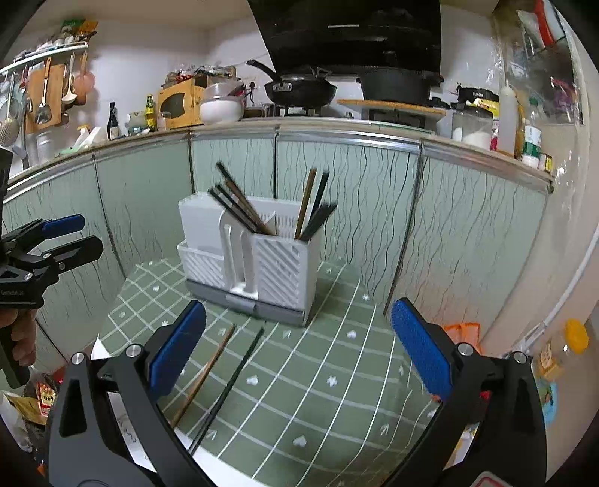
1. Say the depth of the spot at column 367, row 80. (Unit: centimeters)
69.7 centimeters
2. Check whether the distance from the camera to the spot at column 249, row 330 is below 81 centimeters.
yes
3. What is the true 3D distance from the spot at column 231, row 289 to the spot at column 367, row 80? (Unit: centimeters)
85.4 centimeters
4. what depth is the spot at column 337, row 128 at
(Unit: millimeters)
599 millimeters
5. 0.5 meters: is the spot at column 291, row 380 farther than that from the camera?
no
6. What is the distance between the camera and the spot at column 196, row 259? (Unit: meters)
0.370 meters
